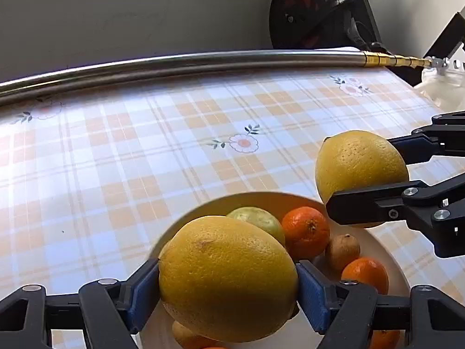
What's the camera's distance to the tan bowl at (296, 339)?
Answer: 8.5 inches.
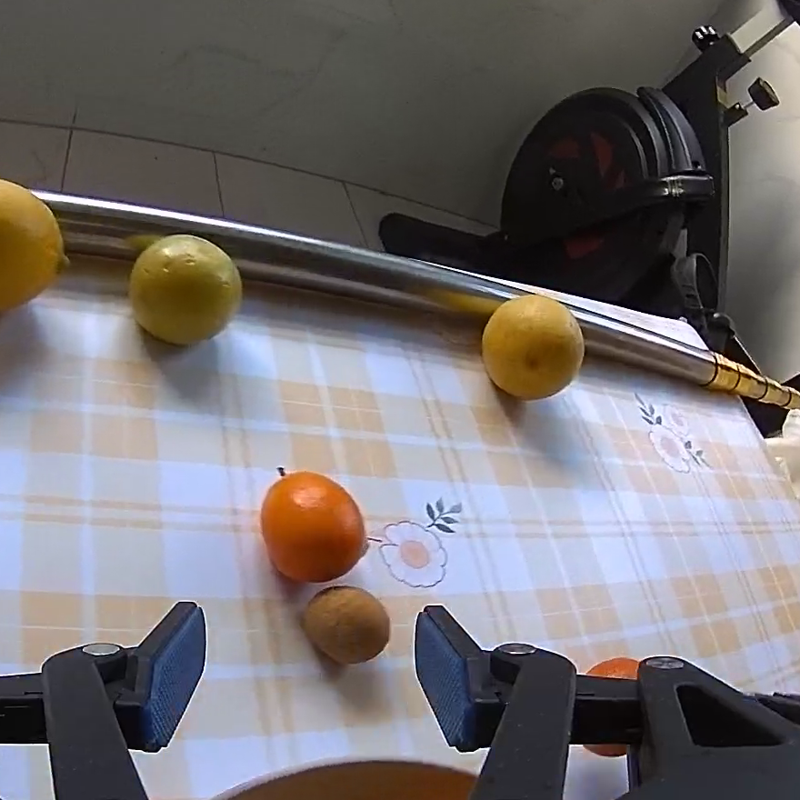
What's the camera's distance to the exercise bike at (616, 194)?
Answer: 40.9 inches.
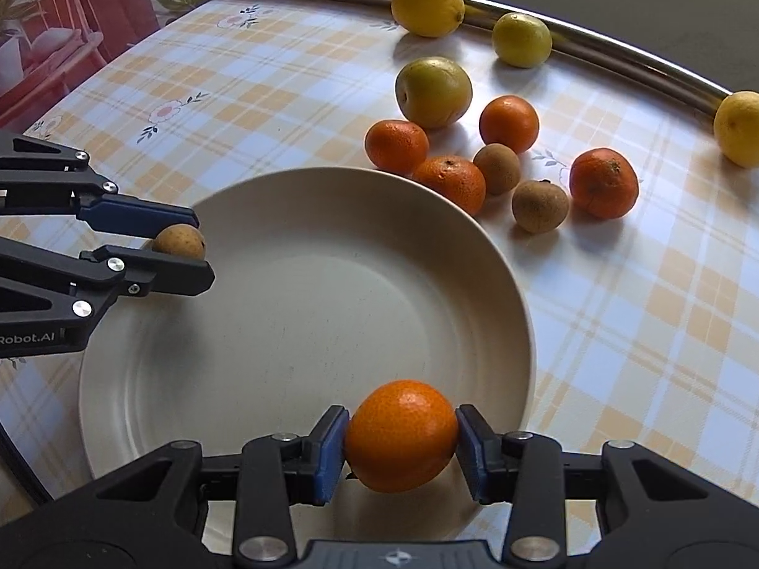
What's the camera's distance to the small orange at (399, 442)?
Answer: 4.8 inches.
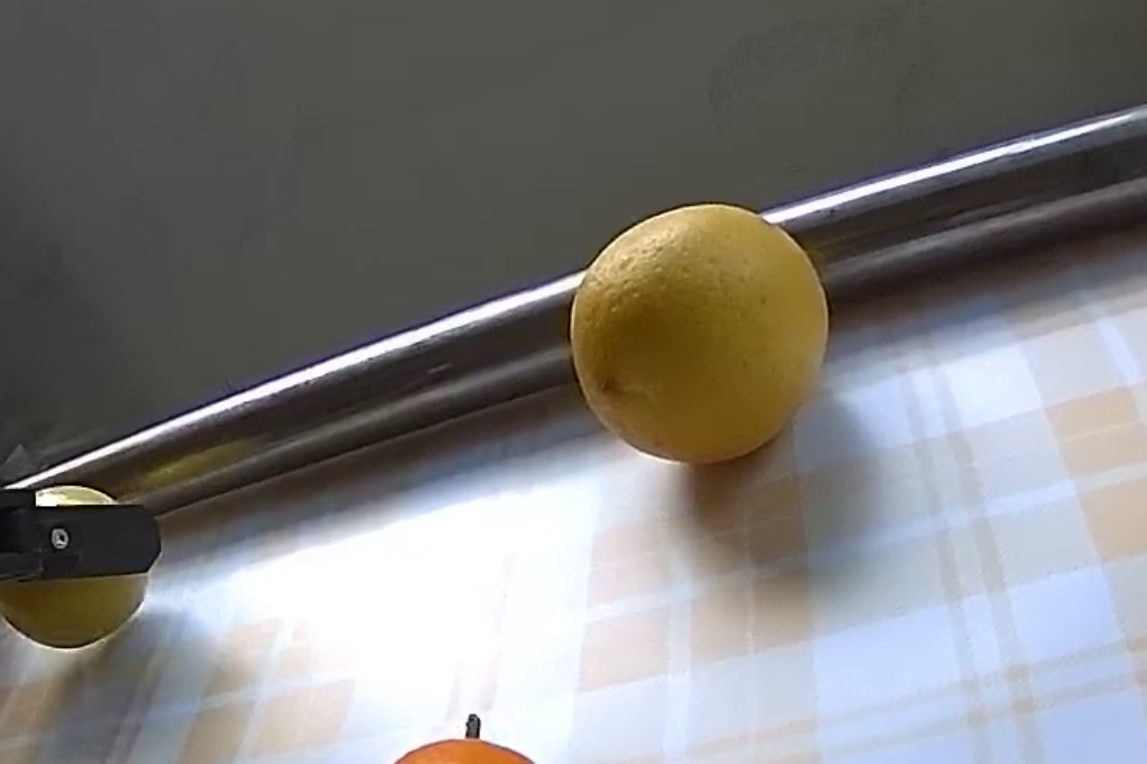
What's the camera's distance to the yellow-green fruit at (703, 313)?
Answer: 9.0 inches.
